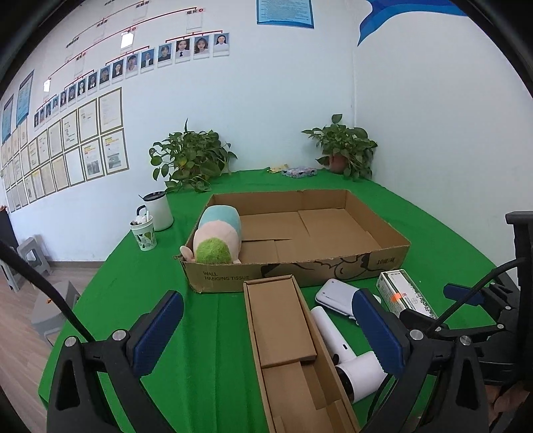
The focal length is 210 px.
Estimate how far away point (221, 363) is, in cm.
26.8
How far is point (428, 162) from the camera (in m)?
0.75
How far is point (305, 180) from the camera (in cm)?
124.4
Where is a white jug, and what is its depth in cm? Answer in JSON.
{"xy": [160, 210], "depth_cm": 66.6}
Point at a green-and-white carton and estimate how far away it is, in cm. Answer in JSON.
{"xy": [399, 293], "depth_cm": 33.2}
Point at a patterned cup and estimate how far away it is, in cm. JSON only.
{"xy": [144, 233], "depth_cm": 54.6}
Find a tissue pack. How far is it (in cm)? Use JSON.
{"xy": [298, 172], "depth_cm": 127.9}
